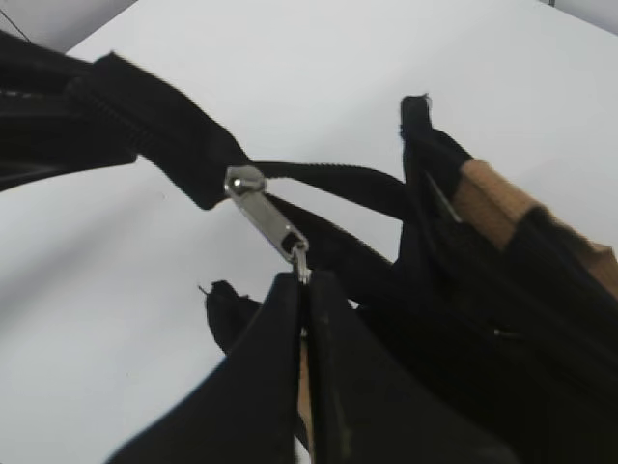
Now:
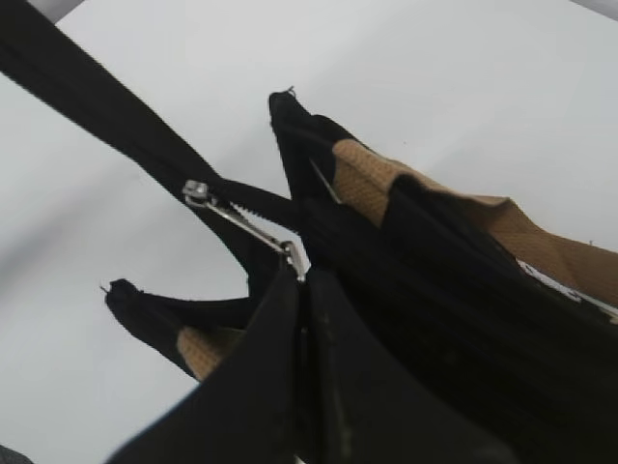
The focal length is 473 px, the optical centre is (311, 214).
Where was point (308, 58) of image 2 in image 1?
[370, 80]
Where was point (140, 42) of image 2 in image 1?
[197, 57]
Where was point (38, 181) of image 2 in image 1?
[87, 190]
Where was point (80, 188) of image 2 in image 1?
[130, 199]
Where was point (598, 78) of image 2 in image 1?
out of view
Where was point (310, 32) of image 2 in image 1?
[372, 54]
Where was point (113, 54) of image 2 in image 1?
[169, 69]
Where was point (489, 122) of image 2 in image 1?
[568, 152]
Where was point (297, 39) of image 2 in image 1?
[359, 60]
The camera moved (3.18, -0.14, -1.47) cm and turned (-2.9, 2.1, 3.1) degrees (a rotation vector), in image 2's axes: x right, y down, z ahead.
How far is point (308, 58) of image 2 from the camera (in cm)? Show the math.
Match in image 1: (370, 80)
Lens distortion: small
Without the rotation = (370, 80) rotated by (2.9, -2.1, -3.1) degrees = (345, 52)
Disparity in x = 345 - 308 = 37 px
Pixels from centre = 345 - 311 = 34 px
Depth = (focal length · move right - pixels from centre · move ahead) / disparity = (473 · 3.18 - 34 · (-1.47)) / 37 = (1504.14 - (-49.98)) / 37 = 1554.12 / 37 = 42.0 cm
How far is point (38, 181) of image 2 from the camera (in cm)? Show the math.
Match in image 1: (87, 190)
Lens distortion: small
Without the rotation = (87, 190) rotated by (2.9, -2.1, -3.1) degrees = (63, 178)
Disparity in x = 63 - 38 = 25 px
Pixels from centre = 63 - 311 = -248 px
Depth = (focal length · move right - pixels from centre · move ahead) / disparity = (473 · 3.18 - (-248) · (-1.47)) / 25 = (1504.14 - 364.56) / 25 = 1139.58 / 25 = 45.6 cm
